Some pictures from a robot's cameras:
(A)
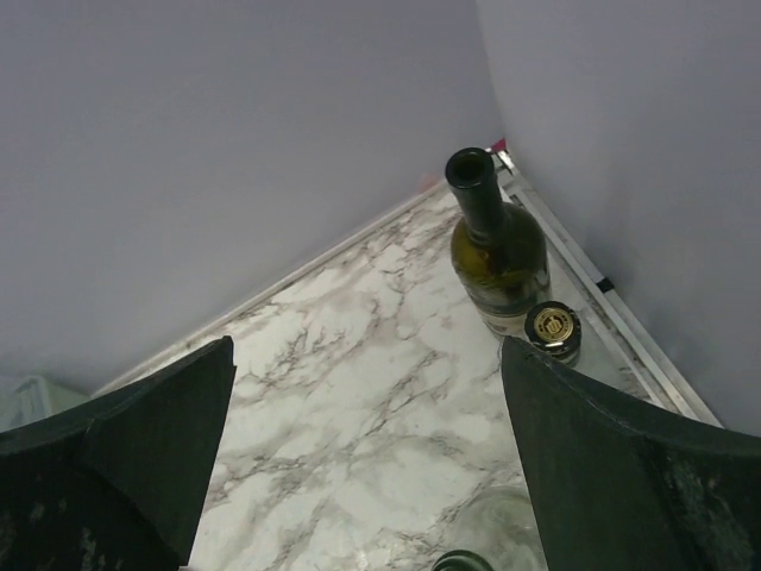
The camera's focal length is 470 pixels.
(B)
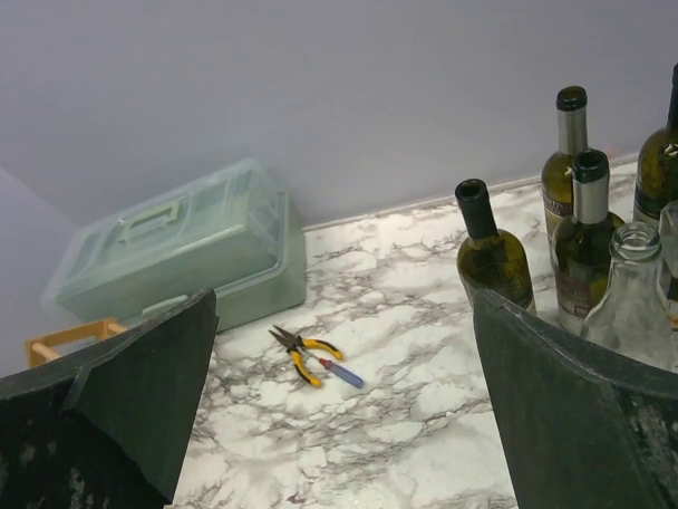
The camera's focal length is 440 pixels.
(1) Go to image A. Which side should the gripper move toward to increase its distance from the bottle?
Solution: Left
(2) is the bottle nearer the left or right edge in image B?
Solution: Right
